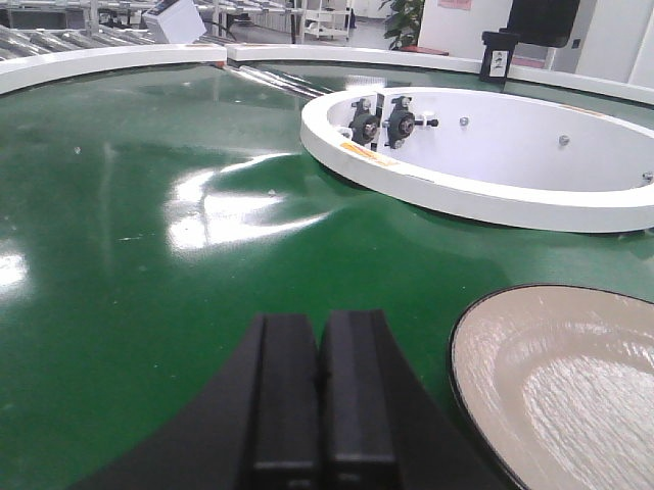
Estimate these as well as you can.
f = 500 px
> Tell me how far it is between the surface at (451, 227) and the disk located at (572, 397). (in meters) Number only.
0.25
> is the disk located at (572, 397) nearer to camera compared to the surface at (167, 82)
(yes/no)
Yes.
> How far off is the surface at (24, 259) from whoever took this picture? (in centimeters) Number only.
40
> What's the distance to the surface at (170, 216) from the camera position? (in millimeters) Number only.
491
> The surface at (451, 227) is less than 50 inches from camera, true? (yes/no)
Yes.
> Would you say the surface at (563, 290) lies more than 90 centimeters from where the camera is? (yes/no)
No.
